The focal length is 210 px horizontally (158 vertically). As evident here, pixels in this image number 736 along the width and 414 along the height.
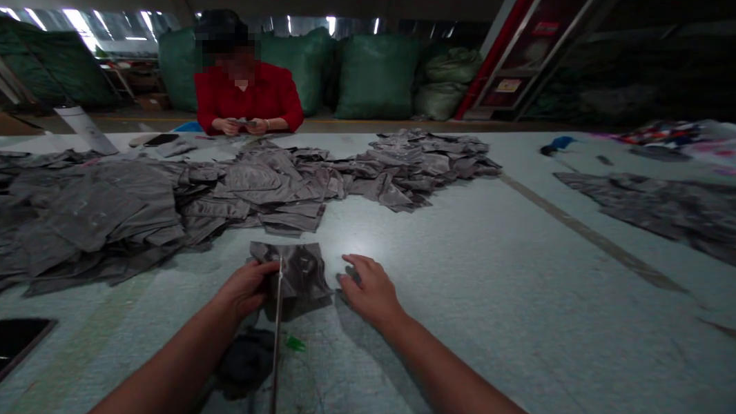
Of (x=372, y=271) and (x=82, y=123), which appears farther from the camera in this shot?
(x=82, y=123)

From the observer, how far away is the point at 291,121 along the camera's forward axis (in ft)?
3.035

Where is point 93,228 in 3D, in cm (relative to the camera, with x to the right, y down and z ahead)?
(-47.6, 5.4, 28.2)

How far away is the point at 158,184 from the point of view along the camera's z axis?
335 mm

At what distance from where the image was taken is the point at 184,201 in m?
0.372

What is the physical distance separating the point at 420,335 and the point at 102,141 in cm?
119.9

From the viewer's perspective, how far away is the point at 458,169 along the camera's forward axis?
0.720 metres

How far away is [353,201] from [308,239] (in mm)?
199

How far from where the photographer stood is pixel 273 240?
420 mm

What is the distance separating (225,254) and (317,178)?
326mm

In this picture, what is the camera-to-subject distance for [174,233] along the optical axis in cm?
31.5

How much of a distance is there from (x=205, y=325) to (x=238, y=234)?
0.802 feet

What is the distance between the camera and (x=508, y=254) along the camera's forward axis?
520 millimetres

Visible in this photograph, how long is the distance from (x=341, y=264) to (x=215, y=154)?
72.6cm

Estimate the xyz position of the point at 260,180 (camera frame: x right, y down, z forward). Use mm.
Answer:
(-284, -91, 506)

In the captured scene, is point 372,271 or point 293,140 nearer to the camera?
point 372,271

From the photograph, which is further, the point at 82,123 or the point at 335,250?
the point at 82,123

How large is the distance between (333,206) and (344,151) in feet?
1.381

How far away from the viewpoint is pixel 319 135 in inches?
39.11

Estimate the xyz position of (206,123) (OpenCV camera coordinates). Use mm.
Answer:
(-721, -500, 788)

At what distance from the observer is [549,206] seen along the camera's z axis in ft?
2.325
